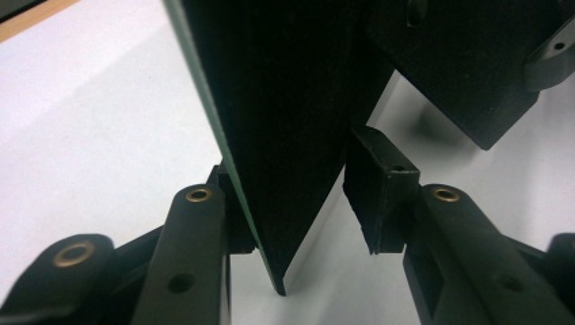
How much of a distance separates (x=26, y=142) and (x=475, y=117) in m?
0.244

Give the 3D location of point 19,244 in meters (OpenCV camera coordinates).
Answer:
(-0.127, 0.040, 0.139)

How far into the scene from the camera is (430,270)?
6.9 centimetres

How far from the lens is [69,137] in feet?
0.589

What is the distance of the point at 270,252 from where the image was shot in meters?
0.083

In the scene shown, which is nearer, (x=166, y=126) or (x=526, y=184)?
(x=526, y=184)

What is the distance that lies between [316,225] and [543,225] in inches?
3.93

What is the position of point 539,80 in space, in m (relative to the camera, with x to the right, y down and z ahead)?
(0.101, -0.033, 0.117)

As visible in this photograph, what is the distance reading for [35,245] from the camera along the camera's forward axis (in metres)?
0.138

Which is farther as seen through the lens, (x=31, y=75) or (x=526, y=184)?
(x=31, y=75)

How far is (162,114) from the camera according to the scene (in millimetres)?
187

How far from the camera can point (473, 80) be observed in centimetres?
10.8

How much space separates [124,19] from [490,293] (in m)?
0.320

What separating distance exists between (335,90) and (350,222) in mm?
78

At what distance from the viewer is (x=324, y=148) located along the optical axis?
8.7 cm

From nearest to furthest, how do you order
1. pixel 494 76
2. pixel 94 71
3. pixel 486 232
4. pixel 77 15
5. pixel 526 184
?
pixel 486 232, pixel 494 76, pixel 526 184, pixel 94 71, pixel 77 15

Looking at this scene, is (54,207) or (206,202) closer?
(206,202)

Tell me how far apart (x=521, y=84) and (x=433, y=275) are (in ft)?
0.337

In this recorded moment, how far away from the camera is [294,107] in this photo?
0.065 meters

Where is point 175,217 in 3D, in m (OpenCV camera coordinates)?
(-0.025, 0.013, 0.067)

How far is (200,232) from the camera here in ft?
0.204

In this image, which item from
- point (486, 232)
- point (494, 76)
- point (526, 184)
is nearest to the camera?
point (486, 232)
